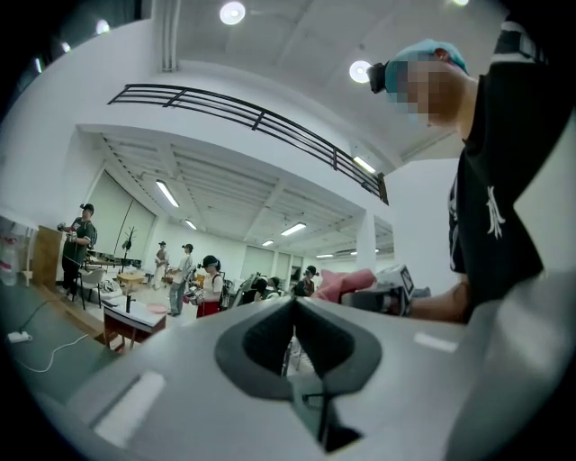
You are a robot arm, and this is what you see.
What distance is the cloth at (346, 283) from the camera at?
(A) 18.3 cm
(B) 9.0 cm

A

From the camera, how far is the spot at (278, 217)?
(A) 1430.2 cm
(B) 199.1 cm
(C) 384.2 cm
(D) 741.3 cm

C

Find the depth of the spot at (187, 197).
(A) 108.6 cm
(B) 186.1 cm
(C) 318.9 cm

C

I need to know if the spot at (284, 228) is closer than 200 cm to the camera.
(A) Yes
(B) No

B

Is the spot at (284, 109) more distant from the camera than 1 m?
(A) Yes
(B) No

A

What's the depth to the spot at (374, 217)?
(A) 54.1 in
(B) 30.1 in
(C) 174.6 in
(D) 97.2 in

D

